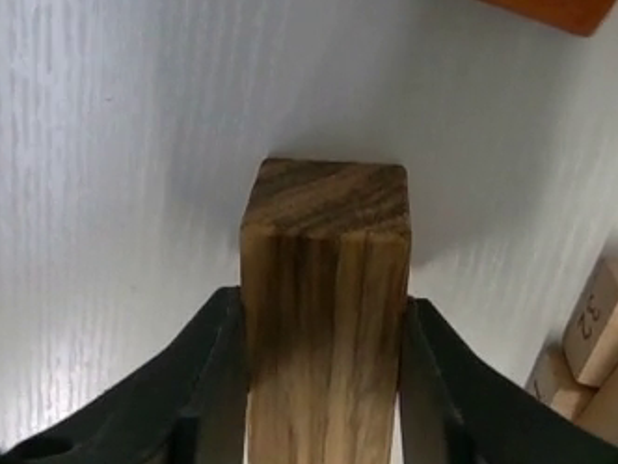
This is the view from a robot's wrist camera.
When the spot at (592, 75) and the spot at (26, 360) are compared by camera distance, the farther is the spot at (26, 360).
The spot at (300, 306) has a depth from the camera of 0.13 meters.
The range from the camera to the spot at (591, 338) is 0.15 meters.
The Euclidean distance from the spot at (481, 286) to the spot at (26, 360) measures 0.11 meters.
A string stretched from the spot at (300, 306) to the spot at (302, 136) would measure 0.04 meters.
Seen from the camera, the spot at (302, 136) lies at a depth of 0.15 meters.
